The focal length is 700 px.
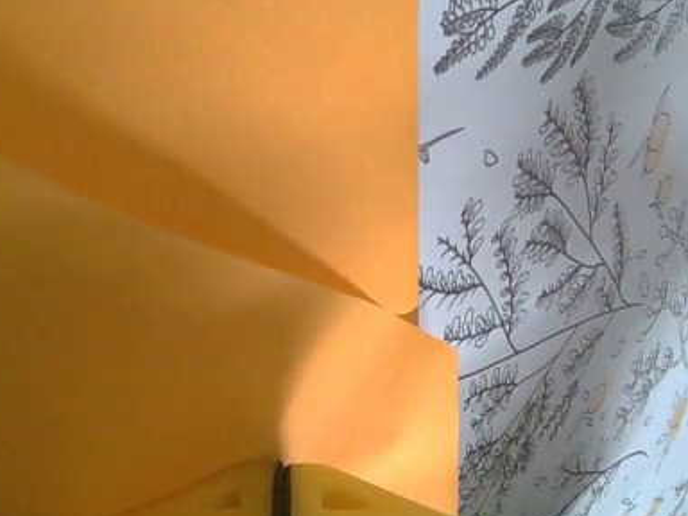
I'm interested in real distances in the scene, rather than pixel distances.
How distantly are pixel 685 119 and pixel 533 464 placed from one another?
88 mm

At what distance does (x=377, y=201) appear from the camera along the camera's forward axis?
9.1 cm

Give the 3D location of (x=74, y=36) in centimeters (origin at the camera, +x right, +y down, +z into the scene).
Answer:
(-2.2, -1.8, 5.4)

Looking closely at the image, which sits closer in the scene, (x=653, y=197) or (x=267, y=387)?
(x=267, y=387)

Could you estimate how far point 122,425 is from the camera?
0.070 m

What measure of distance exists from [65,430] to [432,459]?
7.4 centimetres

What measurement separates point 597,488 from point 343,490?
15.9cm

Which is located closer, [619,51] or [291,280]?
[291,280]

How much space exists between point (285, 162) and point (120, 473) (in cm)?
3.8

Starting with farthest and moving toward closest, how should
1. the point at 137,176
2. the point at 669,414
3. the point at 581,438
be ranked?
the point at 669,414, the point at 581,438, the point at 137,176

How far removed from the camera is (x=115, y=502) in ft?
0.239

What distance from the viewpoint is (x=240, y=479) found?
0.273 ft

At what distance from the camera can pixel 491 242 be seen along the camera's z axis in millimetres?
119

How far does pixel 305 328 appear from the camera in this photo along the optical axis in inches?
3.44

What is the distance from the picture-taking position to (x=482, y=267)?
11.9 centimetres

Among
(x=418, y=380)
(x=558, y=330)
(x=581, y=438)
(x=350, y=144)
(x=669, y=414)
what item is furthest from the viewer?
(x=669, y=414)

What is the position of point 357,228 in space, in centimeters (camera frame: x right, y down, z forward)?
(0.2, -0.4, 9.0)

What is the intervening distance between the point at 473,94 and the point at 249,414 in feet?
0.178

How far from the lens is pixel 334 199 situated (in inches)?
3.33

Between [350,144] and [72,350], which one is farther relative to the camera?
[350,144]

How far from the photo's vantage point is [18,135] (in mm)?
54

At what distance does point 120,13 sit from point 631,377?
186 mm

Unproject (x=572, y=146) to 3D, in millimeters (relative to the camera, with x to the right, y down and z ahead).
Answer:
(41, -20, 130)
